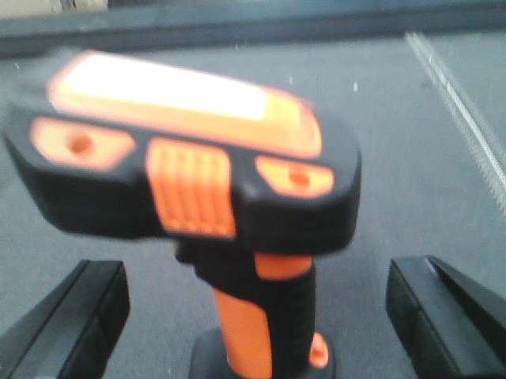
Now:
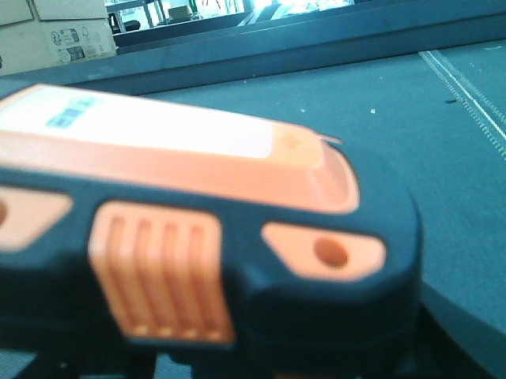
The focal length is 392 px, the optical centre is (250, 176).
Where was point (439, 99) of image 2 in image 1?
[416, 81]
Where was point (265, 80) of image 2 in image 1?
[256, 48]
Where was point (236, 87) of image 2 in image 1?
[228, 52]
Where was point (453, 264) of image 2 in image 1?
[407, 221]
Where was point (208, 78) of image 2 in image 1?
[201, 41]
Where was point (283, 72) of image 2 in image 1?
[275, 41]
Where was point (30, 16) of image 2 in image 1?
out of view
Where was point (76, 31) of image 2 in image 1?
out of view
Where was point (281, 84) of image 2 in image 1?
[272, 53]
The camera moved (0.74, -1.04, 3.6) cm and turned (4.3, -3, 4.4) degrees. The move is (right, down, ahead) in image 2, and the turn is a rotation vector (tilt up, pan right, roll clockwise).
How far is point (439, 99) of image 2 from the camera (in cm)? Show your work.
In image 1: (416, 81)
Lens distortion: small
Without the rotation = (416, 81) rotated by (-4.3, 3, -4.4) degrees = (431, 97)
Shift in x = 431 - 439 = -8 px, too small to triangulate
Estimated depth ~ 48.3 cm
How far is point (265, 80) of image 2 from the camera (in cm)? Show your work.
In image 1: (256, 48)
Lens distortion: small
Without the rotation = (256, 48) rotated by (-4.3, 3, -4.4) degrees = (268, 79)
Shift in x = 268 - 265 = 3 px, too small to triangulate
Estimated depth ~ 67.9 cm
